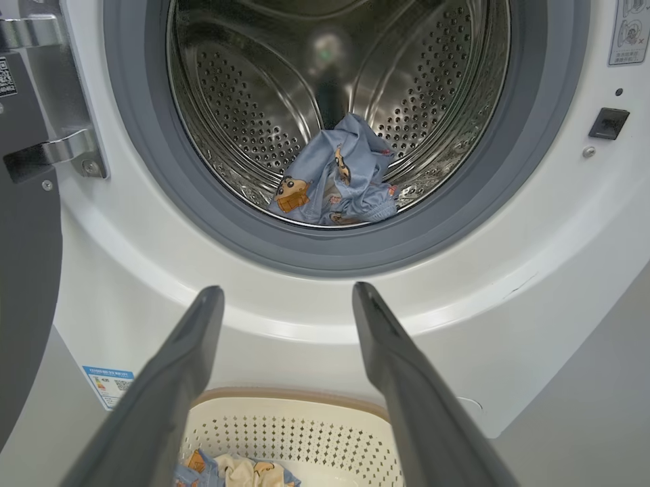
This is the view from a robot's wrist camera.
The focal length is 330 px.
For the log: distance between the drum at (271, 101) and the surface at (73, 101)?
Answer:
37.3 cm
I'd like the distance from the camera to the surface at (250, 465).
Answer:
37.6 cm
Which sits further from the lens, the surface at (427, 241) or the surface at (79, 349)?
Answer:
the surface at (79, 349)
How far from the camera would you say the drum at (271, 101) is?
Answer:
54.4 cm
The surface at (73, 101) or the surface at (360, 235), farther from camera?
Answer:
the surface at (360, 235)
Measure the straight-line distance from the surface at (427, 241) to the surface at (79, 349).
Answer:
38.9 cm
What's the camera's distance to the surface at (326, 189)?
Answer:
36.3 cm
